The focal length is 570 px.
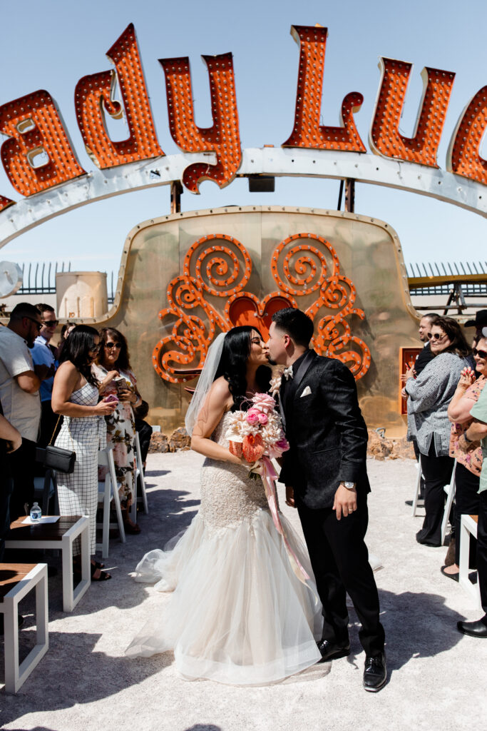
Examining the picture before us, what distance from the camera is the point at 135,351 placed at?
9969 millimetres

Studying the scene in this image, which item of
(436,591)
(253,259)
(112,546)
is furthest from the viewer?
(253,259)

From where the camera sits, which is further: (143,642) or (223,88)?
(223,88)

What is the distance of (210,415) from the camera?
346 centimetres

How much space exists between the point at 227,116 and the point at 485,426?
8938mm

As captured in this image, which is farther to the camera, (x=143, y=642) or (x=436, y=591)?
(x=436, y=591)

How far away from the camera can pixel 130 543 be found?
550 cm

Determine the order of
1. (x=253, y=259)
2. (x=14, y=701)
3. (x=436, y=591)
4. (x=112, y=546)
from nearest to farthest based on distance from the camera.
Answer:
(x=14, y=701) → (x=436, y=591) → (x=112, y=546) → (x=253, y=259)

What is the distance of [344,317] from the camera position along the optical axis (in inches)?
392

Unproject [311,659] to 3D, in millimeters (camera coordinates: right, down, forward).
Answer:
(383, 1657, 3213)

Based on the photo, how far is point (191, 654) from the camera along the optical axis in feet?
10.6

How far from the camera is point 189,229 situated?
10.0m

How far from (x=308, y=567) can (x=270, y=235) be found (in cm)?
723

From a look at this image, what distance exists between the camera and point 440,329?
531 centimetres

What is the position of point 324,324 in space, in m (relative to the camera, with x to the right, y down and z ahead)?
(1.43, -0.72, 10.00)

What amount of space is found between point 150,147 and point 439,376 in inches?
306

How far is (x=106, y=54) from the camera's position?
10.6 m

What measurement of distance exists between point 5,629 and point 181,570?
1167 mm

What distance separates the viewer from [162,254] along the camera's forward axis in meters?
10.1

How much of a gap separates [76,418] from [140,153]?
7568 millimetres

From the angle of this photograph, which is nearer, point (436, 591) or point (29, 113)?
point (436, 591)

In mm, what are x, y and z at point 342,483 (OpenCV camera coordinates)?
(522, 622, 2996)

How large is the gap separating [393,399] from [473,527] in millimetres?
6053
